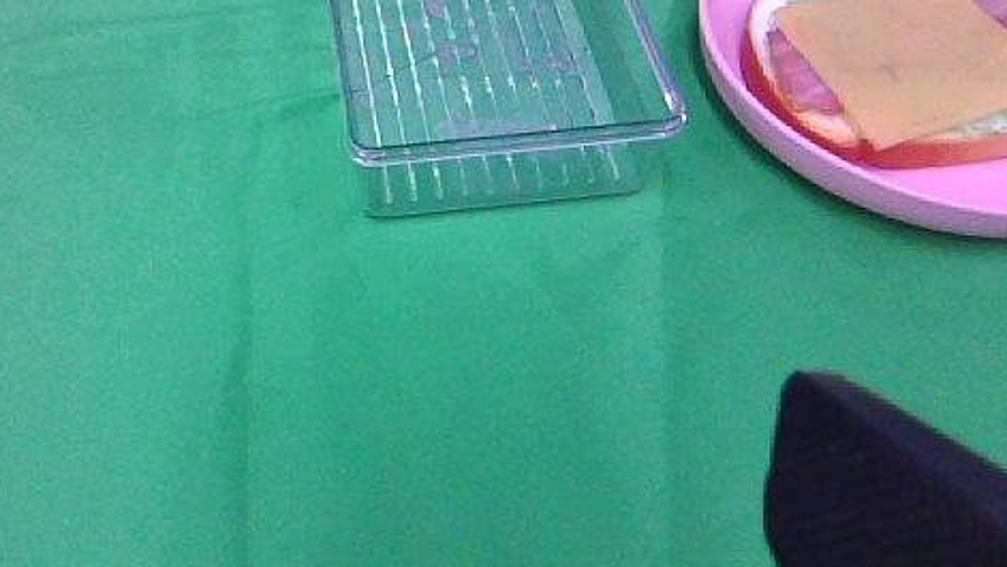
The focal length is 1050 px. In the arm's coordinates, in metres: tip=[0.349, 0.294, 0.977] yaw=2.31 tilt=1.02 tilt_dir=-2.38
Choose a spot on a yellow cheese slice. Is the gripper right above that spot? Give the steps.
Yellow cheese slice: at (916, 60)
Spot straight below the gripper: below the image
Gap right in the image ~ 0.240 m
Gap up in the image ~ 0.267 m
Image right, in the arm's axes = (cos(yaw), sin(yaw)) = (cos(2.31), sin(2.31)) = (-0.674, 0.739)
Image up, in the arm's axes = (-sin(yaw), cos(yaw)) = (-0.739, -0.674)
Move = gap right * image right + gap up * image up = 0.240 * (-0.674, 0.739) + 0.267 * (-0.739, -0.674) = (-0.359, -0.003) m
Target = tip + move = (0.349, 0.294) + (-0.359, -0.003) = (-0.010, 0.291) m
Length of the move = sqrt((-0.359)**2 + (-0.003)**2) = 0.359 m
Lined up (within 0.02 m)? 0.359 >= 0.02, so no
